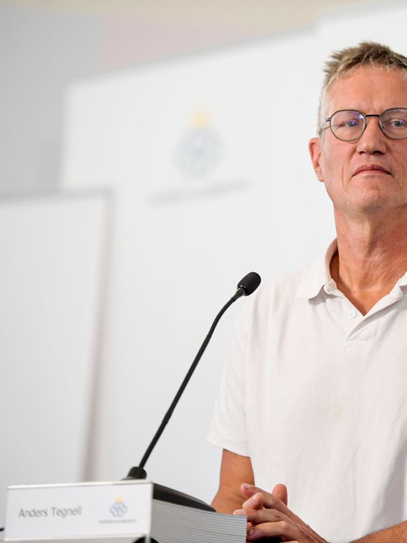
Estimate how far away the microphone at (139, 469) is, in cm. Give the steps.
Opposite edges: (249, 271), (200, 508)
True size parallel to the image plane ≈ 26.6 cm
Size in the image = sqrt((249 - 200)^2 + (508 - 271)^2) = 242 px
Focal length ≈ 1950 px
Distance from the camera = focal length * true size / size in the image = 1950 * 26.6 / 242 = 214.3 cm
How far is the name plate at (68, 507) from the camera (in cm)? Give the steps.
Opposite edges: (5, 515), (151, 508)
True size parallel to the image plane ≈ 14.9 cm
Size in the image = sqrt((151 - 5)^2 + (515 - 508)^2) = 146 px
Distance from the camera = focal length * true size / size in the image = 1950 * 14.9 / 146 = 199.0 cm
